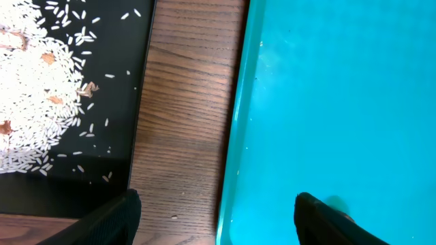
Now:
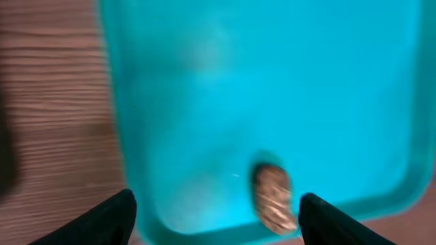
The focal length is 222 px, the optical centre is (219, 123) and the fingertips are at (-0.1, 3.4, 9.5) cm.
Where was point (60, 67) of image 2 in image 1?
[190, 85]
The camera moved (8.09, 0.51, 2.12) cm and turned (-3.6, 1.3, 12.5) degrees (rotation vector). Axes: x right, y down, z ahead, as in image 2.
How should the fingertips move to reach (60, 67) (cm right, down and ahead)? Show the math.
Match in image 1: (190, 85)
Lens distortion: small
With the camera's turn undone = (190, 85) rotated by (3.6, -1.3, -12.5) degrees = (175, 78)
Disparity in x = 175 - 60 = 115 px
Pixels from centre = 175 - 219 = -44 px
Depth = (focal length * move right - pixels from centre * move ahead) / disparity = (222 * 8.09 - (-44) * 2.12) / 115 = (1795.98 - (-93.28)) / 115 = 1889.26 / 115 = 16.4 cm
Right of the camera: about -11.9 cm
Down from the camera: about -4.2 cm
From the fingertips = (right, down, depth) - fingertips = (-11.9, -4.2, 16.4) - (-0.1, 3.4, 9.5) = (-11.8, -7.6, 6.9) cm
Between the fingers? no
